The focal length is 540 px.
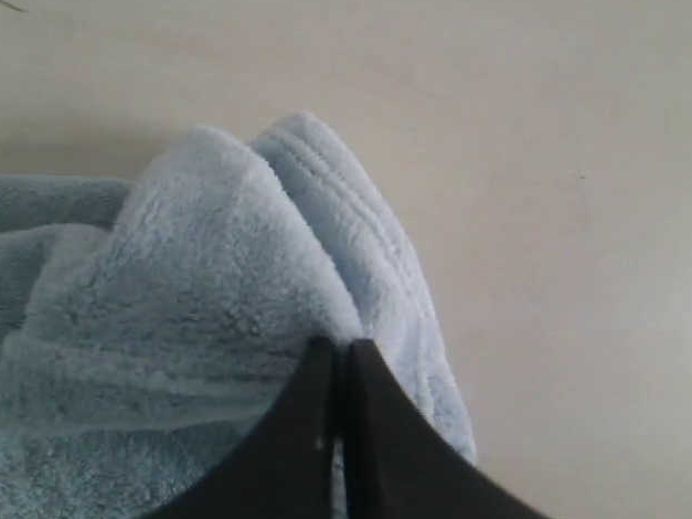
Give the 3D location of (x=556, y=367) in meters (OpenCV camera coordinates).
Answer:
(0.109, 0.056, 0.287)

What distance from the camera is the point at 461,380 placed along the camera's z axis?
0.270 meters

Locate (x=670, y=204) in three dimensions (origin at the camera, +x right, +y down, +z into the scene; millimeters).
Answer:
(195, -33, 329)

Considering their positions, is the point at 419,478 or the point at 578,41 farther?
the point at 578,41

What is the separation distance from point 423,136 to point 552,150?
80 mm

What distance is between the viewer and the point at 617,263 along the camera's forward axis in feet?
1.016

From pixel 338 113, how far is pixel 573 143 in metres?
0.142

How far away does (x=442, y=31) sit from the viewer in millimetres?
303

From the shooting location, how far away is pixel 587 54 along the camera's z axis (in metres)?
0.332

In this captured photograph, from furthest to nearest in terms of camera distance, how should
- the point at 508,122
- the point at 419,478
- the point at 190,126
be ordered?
the point at 508,122, the point at 190,126, the point at 419,478

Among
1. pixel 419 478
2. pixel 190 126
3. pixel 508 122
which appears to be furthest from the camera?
pixel 508 122

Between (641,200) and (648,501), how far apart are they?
16.5 cm

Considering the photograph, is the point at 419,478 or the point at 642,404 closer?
the point at 419,478

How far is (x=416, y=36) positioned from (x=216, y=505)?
0.284m

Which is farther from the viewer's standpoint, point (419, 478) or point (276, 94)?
point (276, 94)

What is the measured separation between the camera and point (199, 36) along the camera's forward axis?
0.854 feet

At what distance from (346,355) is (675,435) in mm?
270

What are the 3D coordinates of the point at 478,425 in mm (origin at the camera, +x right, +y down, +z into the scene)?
(64, 80, 268)

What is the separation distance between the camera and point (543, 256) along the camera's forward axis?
29.6 centimetres

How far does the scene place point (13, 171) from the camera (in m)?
0.227

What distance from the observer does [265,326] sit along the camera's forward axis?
13.4cm

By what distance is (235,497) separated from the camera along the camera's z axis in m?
0.064

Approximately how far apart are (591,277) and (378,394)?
24.7cm
